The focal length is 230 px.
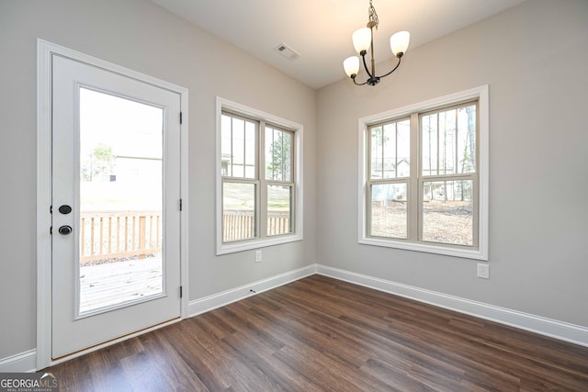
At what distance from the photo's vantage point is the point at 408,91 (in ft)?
9.51

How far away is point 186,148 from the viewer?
2.39 metres

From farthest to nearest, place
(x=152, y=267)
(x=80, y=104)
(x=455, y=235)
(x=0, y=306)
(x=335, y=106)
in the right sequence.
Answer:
(x=335, y=106), (x=455, y=235), (x=152, y=267), (x=80, y=104), (x=0, y=306)

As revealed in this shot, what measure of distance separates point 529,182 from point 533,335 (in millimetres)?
1363

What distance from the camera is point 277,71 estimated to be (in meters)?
3.32

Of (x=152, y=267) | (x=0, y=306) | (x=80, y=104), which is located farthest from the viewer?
(x=152, y=267)

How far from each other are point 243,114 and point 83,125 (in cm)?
162

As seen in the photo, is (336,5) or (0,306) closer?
(0,306)

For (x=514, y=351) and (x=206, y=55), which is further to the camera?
(x=206, y=55)

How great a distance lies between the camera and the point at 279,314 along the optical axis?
2.47 m

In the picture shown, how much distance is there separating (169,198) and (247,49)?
6.66 feet

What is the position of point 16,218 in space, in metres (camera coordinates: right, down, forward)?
(-1.87, 0.16, 1.59)

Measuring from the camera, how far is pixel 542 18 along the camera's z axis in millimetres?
2109

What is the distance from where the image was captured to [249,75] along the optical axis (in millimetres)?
2973

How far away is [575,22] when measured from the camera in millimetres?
1983

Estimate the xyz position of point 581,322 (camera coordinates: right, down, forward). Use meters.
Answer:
(2.38, 1.05, 1.95)

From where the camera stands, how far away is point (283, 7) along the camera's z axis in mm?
2262

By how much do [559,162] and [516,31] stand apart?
1298 mm

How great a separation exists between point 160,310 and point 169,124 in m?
1.79

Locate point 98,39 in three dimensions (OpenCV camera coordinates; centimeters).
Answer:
(-159, -127, 191)

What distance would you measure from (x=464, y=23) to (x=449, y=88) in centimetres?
63

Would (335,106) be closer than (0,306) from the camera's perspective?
No

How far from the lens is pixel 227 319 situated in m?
2.38
